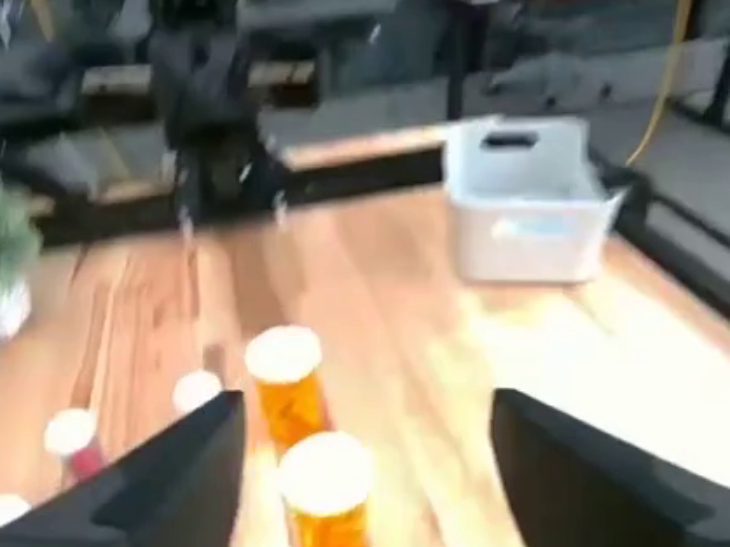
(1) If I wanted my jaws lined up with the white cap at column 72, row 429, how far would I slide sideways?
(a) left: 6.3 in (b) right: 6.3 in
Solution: a
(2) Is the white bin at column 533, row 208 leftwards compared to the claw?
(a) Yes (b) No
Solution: b
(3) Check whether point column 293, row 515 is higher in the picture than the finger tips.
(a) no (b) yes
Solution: a
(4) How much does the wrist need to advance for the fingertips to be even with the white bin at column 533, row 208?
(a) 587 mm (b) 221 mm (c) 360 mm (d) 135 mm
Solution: c
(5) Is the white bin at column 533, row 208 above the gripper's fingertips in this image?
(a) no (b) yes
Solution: b
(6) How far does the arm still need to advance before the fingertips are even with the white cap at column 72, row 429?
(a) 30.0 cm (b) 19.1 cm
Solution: b
